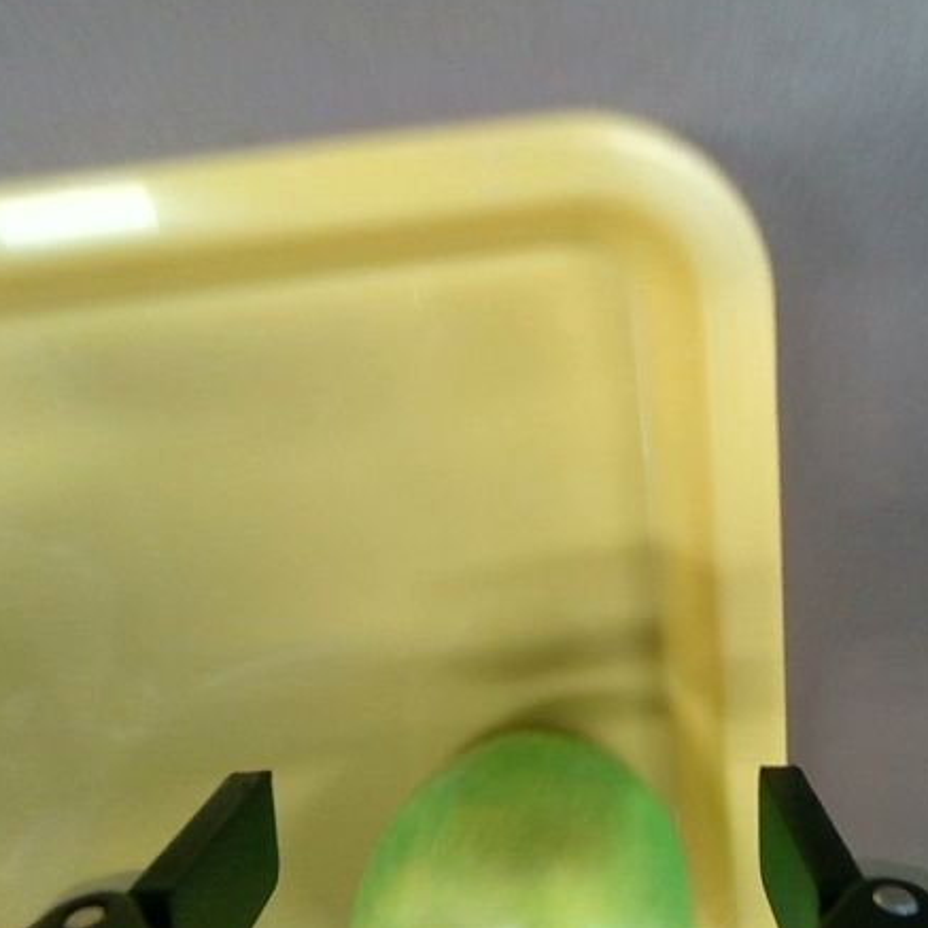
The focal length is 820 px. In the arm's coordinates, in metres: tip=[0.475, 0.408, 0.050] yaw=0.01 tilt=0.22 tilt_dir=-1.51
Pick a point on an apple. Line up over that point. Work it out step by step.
Apple: at (527, 875)
Where the gripper would land: (525, 661)
Gap right in the picture ≈ 0.002 m
Gap up in the picture ≈ -0.013 m
Picture right, in the arm's axes = (cos(yaw), sin(yaw)) = (cos(0.01), sin(0.01)) = (1.000, 0.010)
Picture up, in the arm's axes = (-sin(yaw), cos(yaw)) = (-0.010, 1.000)
Move = gap right × picture right + gap up × picture up = 0.002 × (1.000, 0.010) + (-0.013) × (-0.010, 1.000) = (0.002, -0.013) m
New position = tip + move = (0.475, 0.408) + (0.002, -0.013) = (0.477, 0.395) m
Distance to move = √(0.002² + (-0.013)²) = 0.013 m
Lined up before moving (within 0.02 m)? 0.013 < 0.02, so yes
